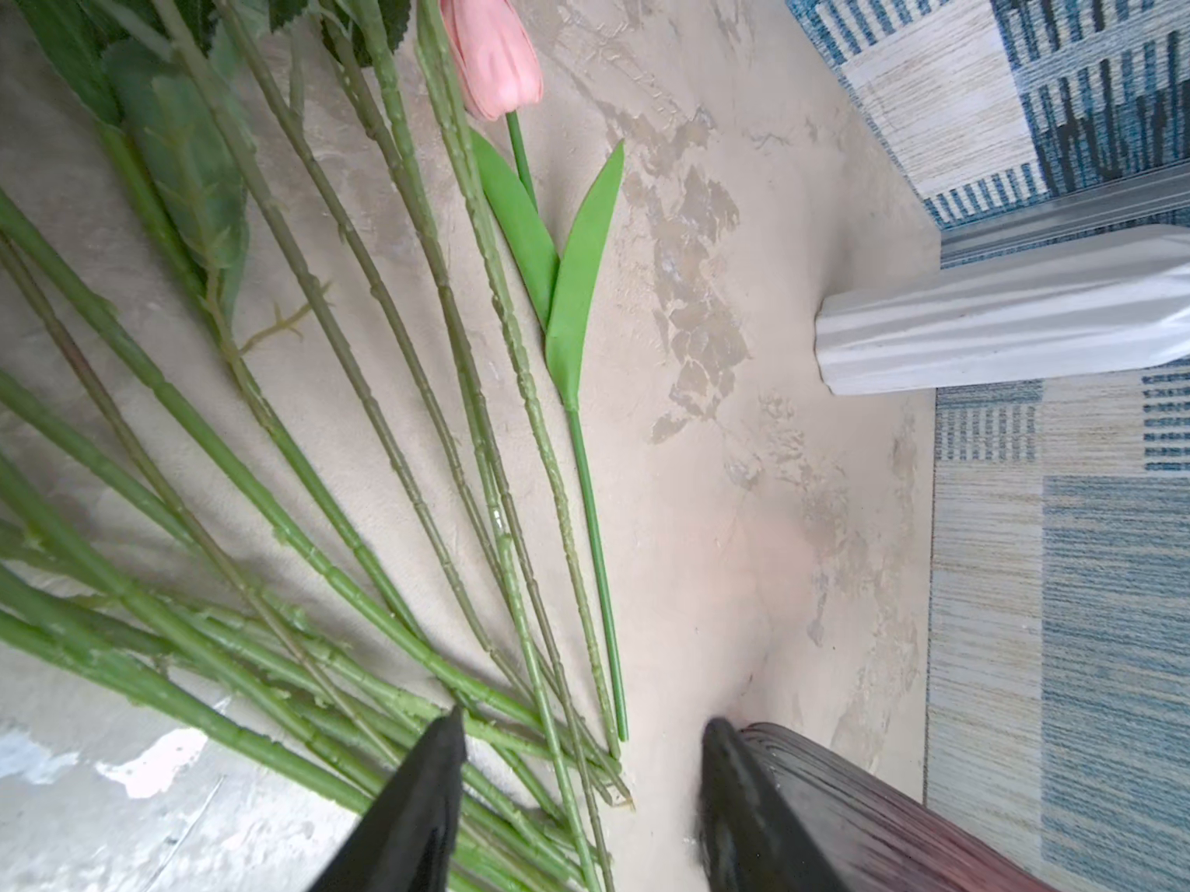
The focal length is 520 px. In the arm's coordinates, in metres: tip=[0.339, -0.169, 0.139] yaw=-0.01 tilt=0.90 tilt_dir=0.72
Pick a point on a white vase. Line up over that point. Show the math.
White vase: pixel (1123, 299)
Going straight down, the gripper lands at: (351, 628)
Offset right in the picture ≈ 0.360 m
Offset up in the picture ≈ 0.149 m
Picture right, in the arm's axes = (cos(yaw), sin(yaw)) = (cos(-0.01), sin(-0.01)) = (1.000, -0.010)
Picture up, in the arm's axes = (-sin(yaw), cos(yaw)) = (0.010, 1.000)
Move = offset right × picture right + offset up × picture up = 0.360 × (1.000, -0.010) + 0.149 × (0.010, 1.000) = (0.361, 0.145) m
Target = tip + move = (0.339, -0.169) + (0.361, 0.145) = (0.700, -0.024) m
Length of the move = √(0.361² + 0.145²) = 0.389 m
Lined up before the move (within 0.02 m)? 0.389 ≥ 0.02, so no
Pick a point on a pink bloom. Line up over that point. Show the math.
Pink bloom: pixel (496, 60)
Going straight down, the gripper lands at: (351, 628)
Offset right in the picture ≈ 0.032 m
Offset up in the picture ≈ 0.194 m
Picture right, in the arm's axes = (cos(yaw), sin(yaw)) = (cos(-0.01), sin(-0.01)) = (1.000, -0.010)
Picture up, in the arm's axes = (-sin(yaw), cos(yaw)) = (0.010, 1.000)
Move = offset right × picture right + offset up × picture up = 0.032 × (1.000, -0.010) + 0.194 × (0.010, 1.000) = (0.034, 0.194) m
Target = tip + move = (0.339, -0.169) + (0.034, 0.194) = (0.373, 0.025) m
Length of the move = √(0.034² + 0.194²) = 0.197 m
Lined up before the move (within 0.02 m)? 0.197 ≥ 0.02, so no
